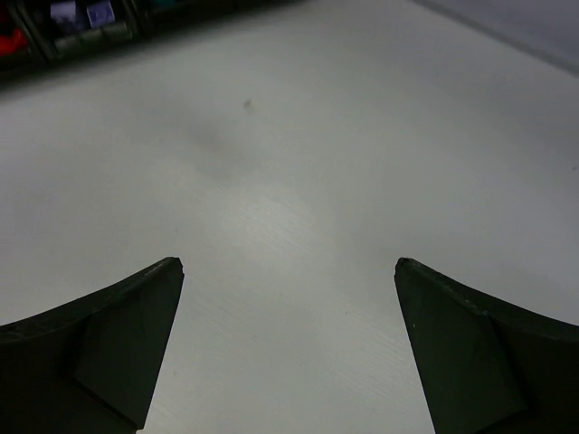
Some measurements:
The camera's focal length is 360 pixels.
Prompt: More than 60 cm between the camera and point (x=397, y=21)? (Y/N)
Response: N.

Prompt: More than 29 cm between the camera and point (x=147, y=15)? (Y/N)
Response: Y.

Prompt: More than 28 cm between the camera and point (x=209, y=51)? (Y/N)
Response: Y.

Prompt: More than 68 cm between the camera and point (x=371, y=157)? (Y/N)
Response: N.

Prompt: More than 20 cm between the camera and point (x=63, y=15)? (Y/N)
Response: Y.

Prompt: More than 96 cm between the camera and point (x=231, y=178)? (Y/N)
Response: N.

